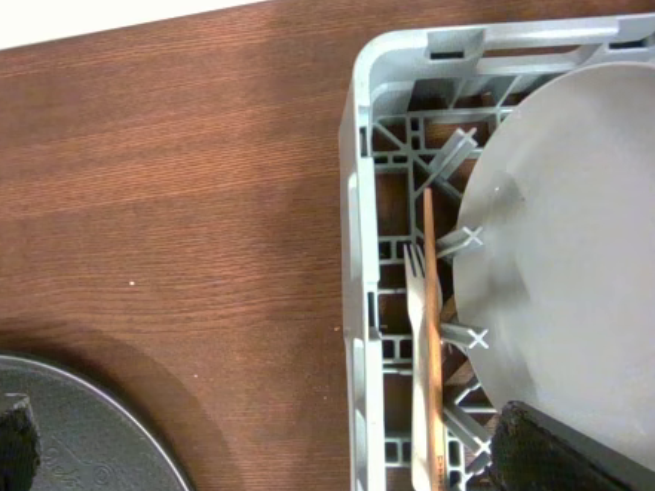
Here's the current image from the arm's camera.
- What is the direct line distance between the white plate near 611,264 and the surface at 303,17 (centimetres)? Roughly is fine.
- 28 centimetres
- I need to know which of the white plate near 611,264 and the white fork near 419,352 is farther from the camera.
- the white fork
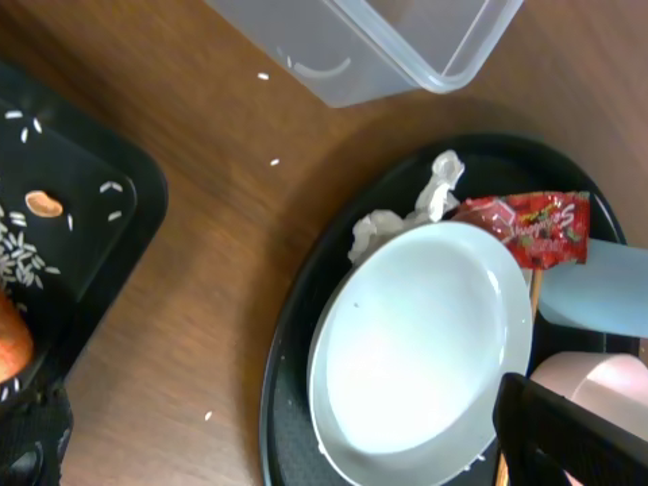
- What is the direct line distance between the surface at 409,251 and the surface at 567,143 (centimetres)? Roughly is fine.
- 20 centimetres
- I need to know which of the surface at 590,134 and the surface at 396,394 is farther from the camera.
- the surface at 590,134
